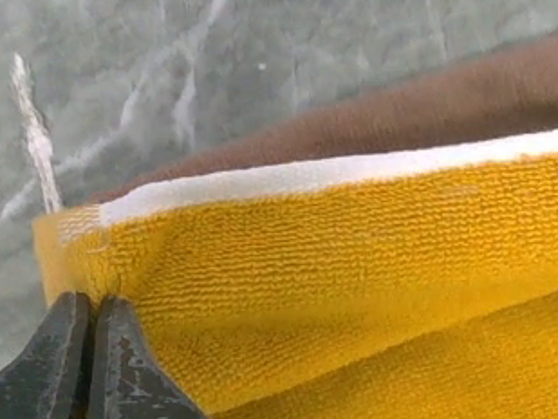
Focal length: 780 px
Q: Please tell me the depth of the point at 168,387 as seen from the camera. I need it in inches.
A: I'd estimate 3.9 in.
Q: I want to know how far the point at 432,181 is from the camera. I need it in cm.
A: Close to 15.8 cm.
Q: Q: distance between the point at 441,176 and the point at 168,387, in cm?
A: Somewhere around 8.0 cm.
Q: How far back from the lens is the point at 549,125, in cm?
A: It's 21.1 cm away.
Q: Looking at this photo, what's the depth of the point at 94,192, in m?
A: 0.208 m.
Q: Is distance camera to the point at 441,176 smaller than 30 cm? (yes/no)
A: yes
